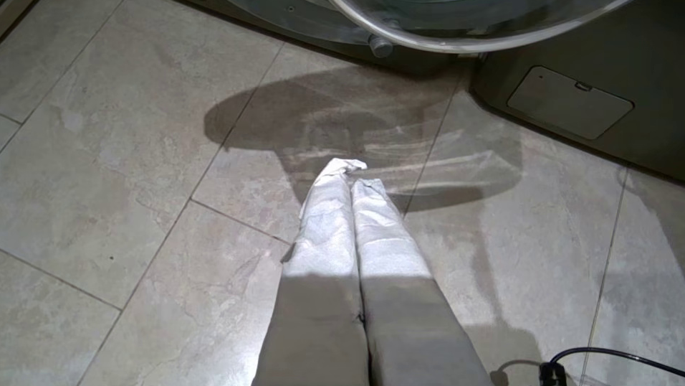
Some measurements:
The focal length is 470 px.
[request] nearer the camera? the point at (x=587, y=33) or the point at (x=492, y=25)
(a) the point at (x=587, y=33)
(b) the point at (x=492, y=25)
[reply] (b)
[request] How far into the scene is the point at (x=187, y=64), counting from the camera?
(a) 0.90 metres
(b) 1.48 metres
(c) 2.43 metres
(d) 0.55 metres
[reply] (a)
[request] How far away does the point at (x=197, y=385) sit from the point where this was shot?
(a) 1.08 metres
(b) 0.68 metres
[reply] (b)
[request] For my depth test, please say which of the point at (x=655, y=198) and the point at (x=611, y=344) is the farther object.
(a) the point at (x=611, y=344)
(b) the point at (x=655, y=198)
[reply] (b)
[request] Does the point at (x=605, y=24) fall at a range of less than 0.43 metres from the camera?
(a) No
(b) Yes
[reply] (a)
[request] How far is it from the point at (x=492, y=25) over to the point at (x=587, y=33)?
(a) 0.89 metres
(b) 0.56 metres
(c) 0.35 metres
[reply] (c)
